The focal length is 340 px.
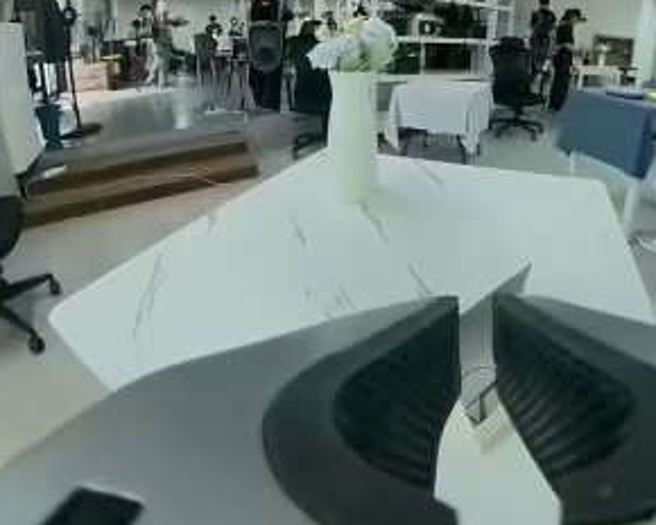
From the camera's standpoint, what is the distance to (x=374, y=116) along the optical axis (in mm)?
585

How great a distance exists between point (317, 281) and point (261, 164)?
8.780 feet

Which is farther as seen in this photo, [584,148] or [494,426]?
[584,148]

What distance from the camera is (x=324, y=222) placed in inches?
23.52

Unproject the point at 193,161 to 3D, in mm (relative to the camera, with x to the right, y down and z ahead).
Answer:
(-1134, -747, 2877)

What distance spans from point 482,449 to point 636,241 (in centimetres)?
191.5

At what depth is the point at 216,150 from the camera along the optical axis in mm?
2923

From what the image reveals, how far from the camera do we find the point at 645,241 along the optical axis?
1352mm

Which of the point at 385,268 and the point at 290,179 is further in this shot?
the point at 290,179

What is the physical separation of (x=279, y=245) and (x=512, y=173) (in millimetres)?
508

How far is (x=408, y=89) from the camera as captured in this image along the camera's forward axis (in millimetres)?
2269

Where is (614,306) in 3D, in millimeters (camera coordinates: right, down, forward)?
(327, 82, 329)

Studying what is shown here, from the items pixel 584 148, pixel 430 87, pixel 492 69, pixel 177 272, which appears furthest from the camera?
pixel 492 69

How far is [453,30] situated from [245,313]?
12.074 feet

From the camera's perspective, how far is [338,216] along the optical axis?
0.61 m

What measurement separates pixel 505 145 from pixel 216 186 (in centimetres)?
258.1

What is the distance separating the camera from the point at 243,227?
615mm

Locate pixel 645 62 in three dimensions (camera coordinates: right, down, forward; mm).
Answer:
(4290, -2559, 2713)

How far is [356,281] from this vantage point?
469 mm

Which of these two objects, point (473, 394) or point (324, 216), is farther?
point (324, 216)

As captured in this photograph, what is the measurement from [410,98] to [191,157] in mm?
1833

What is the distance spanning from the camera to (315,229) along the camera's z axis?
583 mm

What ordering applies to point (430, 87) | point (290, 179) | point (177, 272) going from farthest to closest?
1. point (430, 87)
2. point (290, 179)
3. point (177, 272)
